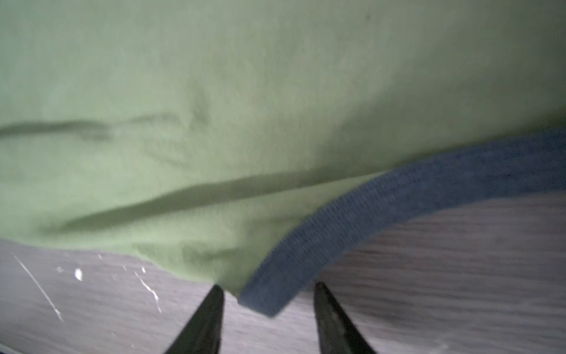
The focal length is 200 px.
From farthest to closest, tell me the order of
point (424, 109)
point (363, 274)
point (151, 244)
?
1. point (151, 244)
2. point (363, 274)
3. point (424, 109)

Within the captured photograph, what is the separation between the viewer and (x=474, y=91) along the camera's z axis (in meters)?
0.07

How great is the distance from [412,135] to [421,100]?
1.1 cm

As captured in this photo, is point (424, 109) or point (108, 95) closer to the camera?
point (424, 109)

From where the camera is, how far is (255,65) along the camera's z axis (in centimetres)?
8.0

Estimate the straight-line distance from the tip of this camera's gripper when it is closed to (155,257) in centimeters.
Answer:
7.0

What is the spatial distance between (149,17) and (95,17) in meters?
0.03

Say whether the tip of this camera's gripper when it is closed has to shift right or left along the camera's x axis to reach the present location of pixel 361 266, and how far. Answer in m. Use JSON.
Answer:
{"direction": "right", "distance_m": 0.042}

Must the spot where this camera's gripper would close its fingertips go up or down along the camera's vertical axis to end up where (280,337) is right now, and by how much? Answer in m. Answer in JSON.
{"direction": "down", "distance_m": 0.035}

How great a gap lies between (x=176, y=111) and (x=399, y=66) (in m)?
0.09

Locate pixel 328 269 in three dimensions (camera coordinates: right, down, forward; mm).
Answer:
(27, 41, 95)

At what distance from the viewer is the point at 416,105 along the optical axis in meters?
0.07

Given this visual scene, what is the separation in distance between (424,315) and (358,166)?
0.223 feet

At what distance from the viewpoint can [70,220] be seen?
0.14 metres

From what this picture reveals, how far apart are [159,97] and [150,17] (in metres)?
0.03

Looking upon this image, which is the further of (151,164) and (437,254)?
(151,164)

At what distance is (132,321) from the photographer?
0.16 meters

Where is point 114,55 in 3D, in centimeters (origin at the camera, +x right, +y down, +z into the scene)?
(-7.6, -5.6, 9.6)

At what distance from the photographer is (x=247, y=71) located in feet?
0.27

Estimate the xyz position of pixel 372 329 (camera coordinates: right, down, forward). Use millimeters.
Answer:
(48, 68, 95)

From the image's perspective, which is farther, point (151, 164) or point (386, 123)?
point (151, 164)

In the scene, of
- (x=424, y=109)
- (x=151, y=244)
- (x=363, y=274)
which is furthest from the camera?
(x=151, y=244)

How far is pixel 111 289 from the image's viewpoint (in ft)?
0.51

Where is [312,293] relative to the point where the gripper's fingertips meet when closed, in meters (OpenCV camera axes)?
(0.021, 0.005, 0.006)

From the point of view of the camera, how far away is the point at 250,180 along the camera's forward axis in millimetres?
92

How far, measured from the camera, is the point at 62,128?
0.12 meters

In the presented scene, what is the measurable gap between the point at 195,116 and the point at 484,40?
106mm
